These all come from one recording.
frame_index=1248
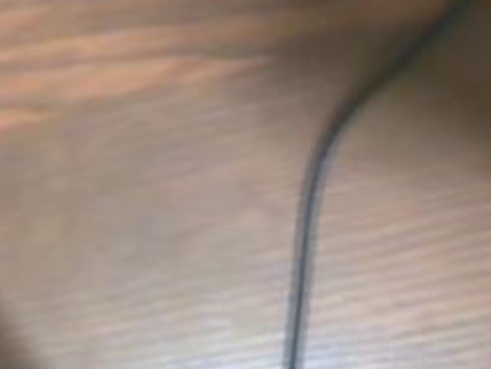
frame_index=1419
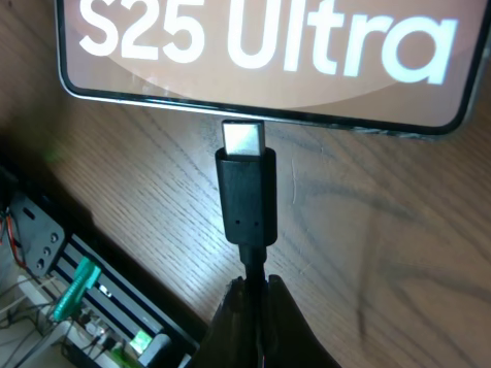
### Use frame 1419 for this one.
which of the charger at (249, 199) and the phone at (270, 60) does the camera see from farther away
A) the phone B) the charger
B

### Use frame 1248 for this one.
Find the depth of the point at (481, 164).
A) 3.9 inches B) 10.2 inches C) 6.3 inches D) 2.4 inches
B

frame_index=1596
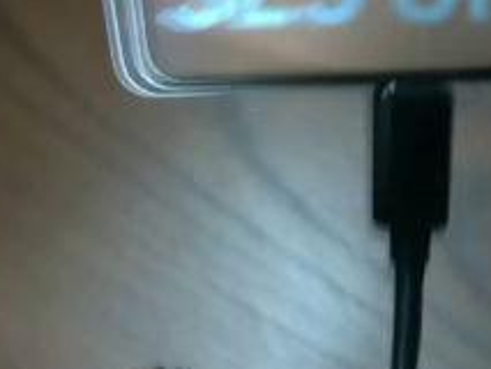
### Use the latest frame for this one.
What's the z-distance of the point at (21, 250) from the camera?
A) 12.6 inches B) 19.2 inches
A

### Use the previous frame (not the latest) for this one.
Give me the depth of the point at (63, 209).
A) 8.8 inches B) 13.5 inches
B

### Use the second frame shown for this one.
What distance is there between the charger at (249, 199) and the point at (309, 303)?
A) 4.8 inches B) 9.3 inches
B

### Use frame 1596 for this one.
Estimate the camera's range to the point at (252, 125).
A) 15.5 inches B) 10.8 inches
B

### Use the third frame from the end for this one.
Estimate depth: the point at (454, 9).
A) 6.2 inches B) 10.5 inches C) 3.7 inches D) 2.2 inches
B

